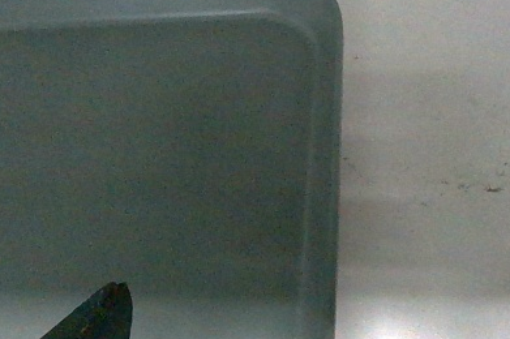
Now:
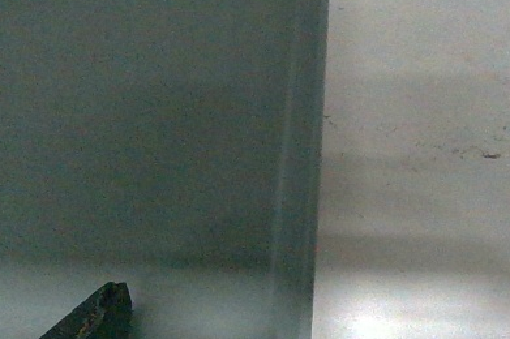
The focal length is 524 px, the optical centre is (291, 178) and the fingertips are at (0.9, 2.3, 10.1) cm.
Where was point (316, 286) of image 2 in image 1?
[338, 309]
